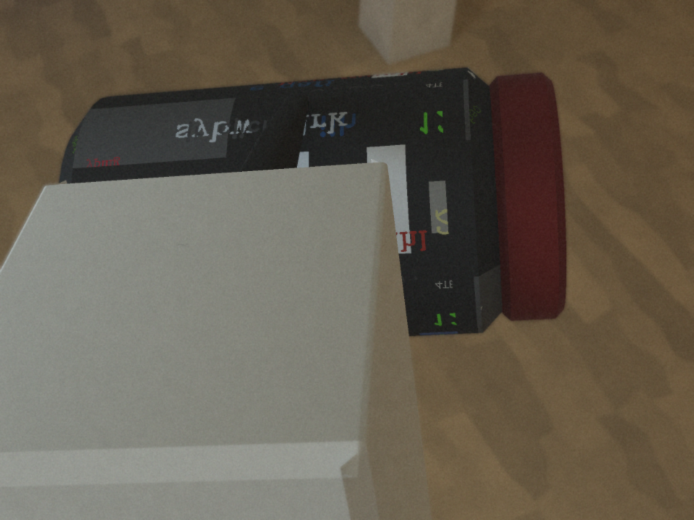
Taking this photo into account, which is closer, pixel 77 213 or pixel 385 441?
pixel 385 441

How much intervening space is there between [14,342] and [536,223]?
0.423 feet

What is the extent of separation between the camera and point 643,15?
222.8cm

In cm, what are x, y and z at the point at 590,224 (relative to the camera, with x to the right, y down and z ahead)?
(43.6, -6.3, 185.0)

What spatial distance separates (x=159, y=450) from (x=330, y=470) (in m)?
0.020

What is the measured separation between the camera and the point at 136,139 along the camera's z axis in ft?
0.798

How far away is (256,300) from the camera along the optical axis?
13.5 cm

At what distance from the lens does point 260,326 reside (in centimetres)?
13.1

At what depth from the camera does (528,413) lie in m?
1.604

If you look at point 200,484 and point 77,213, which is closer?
point 200,484

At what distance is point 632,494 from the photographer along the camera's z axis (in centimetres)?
152.6

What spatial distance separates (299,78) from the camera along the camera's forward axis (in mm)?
2058

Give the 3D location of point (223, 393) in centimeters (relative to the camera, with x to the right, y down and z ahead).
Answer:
(-1.5, 1.6, 12.2)

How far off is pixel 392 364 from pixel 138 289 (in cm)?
3.7

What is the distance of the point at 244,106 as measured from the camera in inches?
9.67

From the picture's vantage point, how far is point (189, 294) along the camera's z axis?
0.138 metres

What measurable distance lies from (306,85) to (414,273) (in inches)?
2.16

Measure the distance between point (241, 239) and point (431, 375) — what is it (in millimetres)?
1513

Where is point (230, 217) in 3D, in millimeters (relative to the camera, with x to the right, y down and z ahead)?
(-17, -6, 150)

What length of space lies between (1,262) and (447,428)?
0.798m

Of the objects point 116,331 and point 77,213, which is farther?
point 77,213
